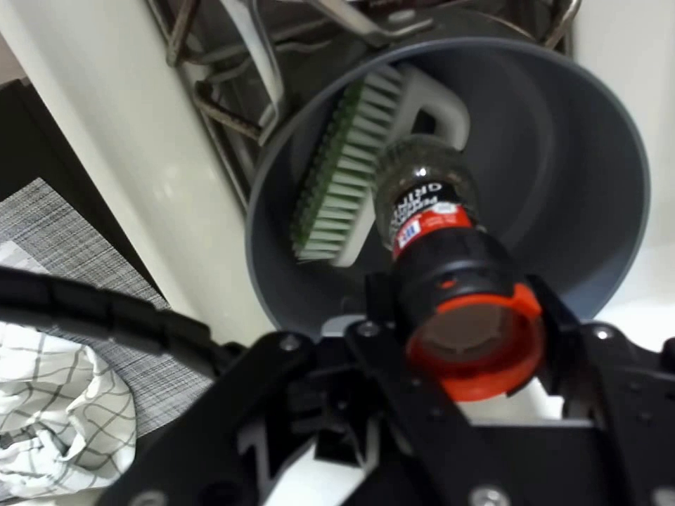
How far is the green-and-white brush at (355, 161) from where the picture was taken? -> Approximately 24.7 cm.
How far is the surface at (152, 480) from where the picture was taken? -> Approximately 8.3 cm.
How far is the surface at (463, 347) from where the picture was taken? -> Approximately 15.0 cm.
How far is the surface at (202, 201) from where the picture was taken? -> Approximately 34.1 cm.
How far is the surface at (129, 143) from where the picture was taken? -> Approximately 31.8 cm.
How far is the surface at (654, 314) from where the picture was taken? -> Approximately 41.3 cm.
